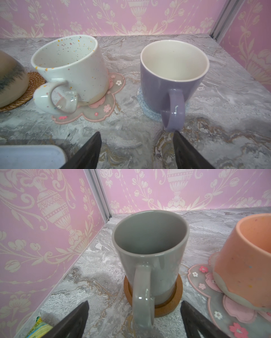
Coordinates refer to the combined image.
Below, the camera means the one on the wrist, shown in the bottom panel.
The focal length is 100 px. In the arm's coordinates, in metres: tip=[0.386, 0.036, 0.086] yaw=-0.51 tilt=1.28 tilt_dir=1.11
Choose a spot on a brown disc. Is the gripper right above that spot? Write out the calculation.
Brown disc: at (175, 300)
Where the gripper would land: (134, 305)
Error right in the image ≈ 0.058 m
Error up in the image ≈ 0.026 m
Image right, in the arm's axes = (cos(yaw), sin(yaw)) = (cos(-0.51), sin(-0.51)) = (0.873, -0.488)
Image up, in the arm's axes = (-sin(yaw), cos(yaw)) = (0.488, 0.873)
Move = error right × image right + error up × image up = 0.058 × (0.873, -0.488) + 0.026 × (0.488, 0.873) = (0.063, -0.006) m
Goal = tip + move = (0.386, 0.036) + (0.063, -0.006) = (0.449, 0.030) m
Distance to move = √(0.063² + (-0.006)²) = 0.063 m
Lined up (within 0.02 m)? 0.063 ≥ 0.02, so no
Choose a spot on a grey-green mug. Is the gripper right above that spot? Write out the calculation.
Grey-green mug: at (151, 256)
Where the gripper would land: (134, 305)
Error right in the image ≈ 0.020 m
Error up in the image ≈ 0.018 m
Image right, in the arm's axes = (cos(yaw), sin(yaw)) = (cos(-0.51), sin(-0.51)) = (0.873, -0.488)
Image up, in the arm's axes = (-sin(yaw), cos(yaw)) = (0.488, 0.873)
Move = error right × image right + error up × image up = 0.020 × (0.873, -0.488) + 0.018 × (0.488, 0.873) = (0.026, 0.006) m
Goal = tip + move = (0.386, 0.036) + (0.026, 0.006) = (0.412, 0.042) m
Distance to move = √(0.026² + 0.006²) = 0.027 m
Lined up (within 0.02 m)? 0.027 ≥ 0.02, so no
